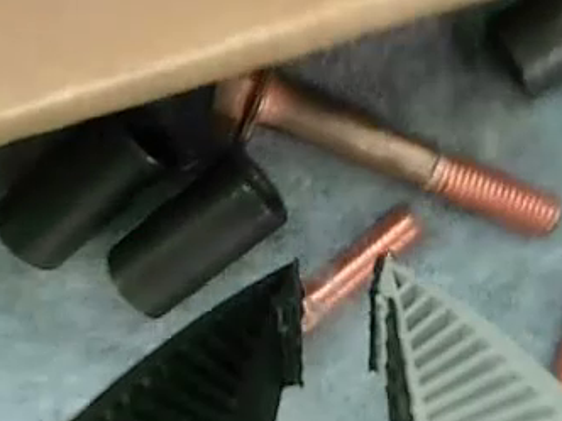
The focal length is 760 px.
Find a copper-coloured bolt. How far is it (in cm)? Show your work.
Position in the image: (256, 98)
Endpoints: (219, 91), (561, 210)
Size in the image = √((561 - 219)² + (210 - 91)²) = 362 px
Real size ≈ 7.4 cm
Distance = focal length · real size / size in the image = 760 · 7.4 / 362 = 15.5 cm
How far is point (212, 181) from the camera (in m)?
0.15
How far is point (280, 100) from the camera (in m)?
0.15
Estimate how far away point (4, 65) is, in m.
0.11
